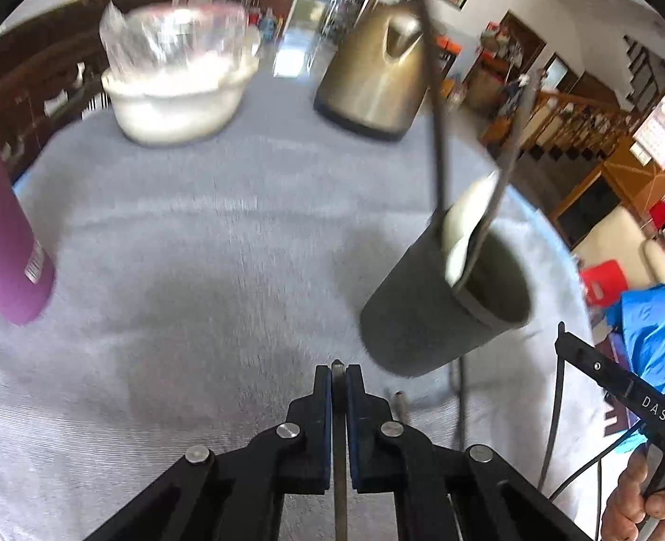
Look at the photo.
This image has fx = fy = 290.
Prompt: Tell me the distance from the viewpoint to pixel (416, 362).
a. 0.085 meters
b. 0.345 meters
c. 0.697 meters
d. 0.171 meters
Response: d

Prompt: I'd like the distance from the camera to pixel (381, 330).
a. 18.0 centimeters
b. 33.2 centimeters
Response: a

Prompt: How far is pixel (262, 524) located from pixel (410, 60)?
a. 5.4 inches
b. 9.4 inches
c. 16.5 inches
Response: c

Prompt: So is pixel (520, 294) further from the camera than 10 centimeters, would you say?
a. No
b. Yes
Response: b

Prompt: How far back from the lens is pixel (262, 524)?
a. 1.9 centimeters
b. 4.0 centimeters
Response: b

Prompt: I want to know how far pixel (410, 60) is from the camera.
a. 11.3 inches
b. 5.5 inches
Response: a

